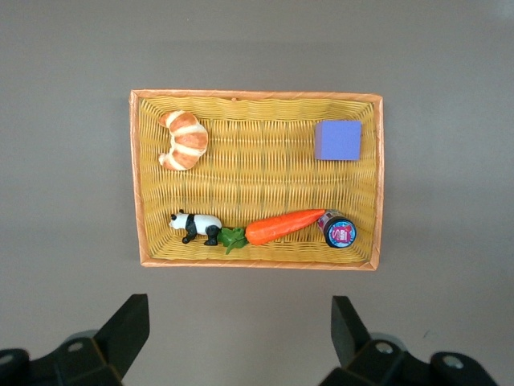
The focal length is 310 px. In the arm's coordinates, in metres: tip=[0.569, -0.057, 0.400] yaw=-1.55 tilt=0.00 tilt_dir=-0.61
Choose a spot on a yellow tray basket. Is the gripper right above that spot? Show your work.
Yellow tray basket: pixel (258, 172)
Spot straight below the gripper: (253, 212)
Offset right in the picture ≈ 0.009 m
Offset up in the picture ≈ 0.071 m
Picture right, in the arm's axes = (cos(yaw), sin(yaw)) = (cos(-1.55), sin(-1.55)) = (0.021, -1.000)
Picture up, in the arm's axes = (-sin(yaw), cos(yaw)) = (1.000, 0.021)
Move = offset right × picture right + offset up × picture up = 0.009 × (0.021, -1.000) + 0.071 × (1.000, 0.021) = (0.071, -0.008) m
Goal = tip + move = (0.569, -0.057) + (0.071, -0.008) = (0.640, -0.065) m
Distance to move = √(0.071² + (-0.008)²) = 0.071 m
Lined up (within 0.02 m)? 0.071 ≥ 0.02, so no
